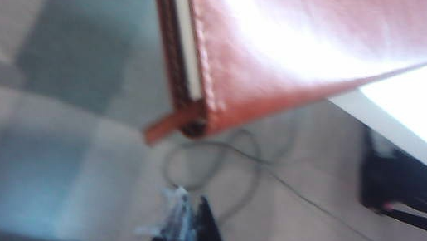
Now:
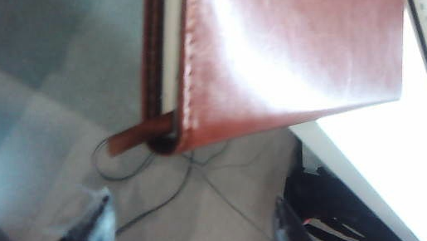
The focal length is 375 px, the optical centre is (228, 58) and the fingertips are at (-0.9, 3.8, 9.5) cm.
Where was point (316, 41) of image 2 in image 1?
[341, 10]
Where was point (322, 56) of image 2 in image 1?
[350, 24]
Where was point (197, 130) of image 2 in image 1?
[226, 111]
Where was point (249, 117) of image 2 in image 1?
[278, 93]
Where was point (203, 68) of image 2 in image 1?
[221, 51]
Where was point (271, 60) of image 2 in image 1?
[293, 34]
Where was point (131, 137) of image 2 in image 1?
[165, 128]
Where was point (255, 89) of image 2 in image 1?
[280, 65]
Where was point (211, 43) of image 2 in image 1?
[225, 27]
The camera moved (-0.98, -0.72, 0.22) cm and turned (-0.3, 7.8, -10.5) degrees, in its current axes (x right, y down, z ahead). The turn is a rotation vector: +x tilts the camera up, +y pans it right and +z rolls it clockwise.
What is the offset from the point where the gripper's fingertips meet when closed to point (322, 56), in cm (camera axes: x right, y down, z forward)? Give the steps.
Match in image 1: (350, 24)
Lens distortion: small
With the camera's turn undone = (350, 24) rotated by (0.3, -7.8, 10.5) degrees = (300, 41)
Shift in x = 300 − 322 = -22 px
Pixels from centre = 300 − 228 = 72 px
Depth = (focal length × move right − pixels from centre × move ahead) ÷ shift = (375 × (-0.98) − 72 × 0.22) ÷ (-22) = (-367.5 − 15.84) ÷ (-22) = -383.34 ÷ (-22) = 17.4 cm
Right of the camera = (x − centre x) × depth ÷ focal length = (322 − 228) × 17.4 ÷ 375 = 4.4 cm
Down from the camera = (y − centre y) × depth ÷ focal length = (56 − 58) × 17.4 ÷ 375 = -0.1 cm
From the fingertips = (right, down, depth) − fingertips = (4.4, -0.1, 17.4) − (-0.9, 3.8, 9.5) = (5.3, -3.9, 7.9) cm
Between the fingers? no
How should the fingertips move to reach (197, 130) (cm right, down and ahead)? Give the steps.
Match in image 1: (226, 111)
Lens distortion: small
With the camera's turn undone = (226, 111) rotated by (0.3, -7.8, 10.5) degrees = (165, 104)
Shift in x = 165 − 197 = -32 px
Pixels from centre = 165 − 228 = -63 px
Depth = (focal length × move right − pixels from centre × move ahead) ÷ shift = (375 × (-0.98) − (-63) × 0.22) ÷ (-32) = (-367.5 − (-13.86)) ÷ (-32) = -353.64 ÷ (-32) = 11.1 cm
Right of the camera = (x − centre x) × depth ÷ focal length = (197 − 228) × 11.1 ÷ 375 = -0.9 cm
Down from the camera = (y − centre y) × depth ÷ focal length = (130 − 58) × 11.1 ÷ 375 = 2.1 cm
From the fingertips = (right, down, depth) − fingertips = (-0.9, 2.1, 11.1) − (-0.9, 3.8, 9.5) = (0.0, -1.7, 1.6) cm
Between the fingers? no
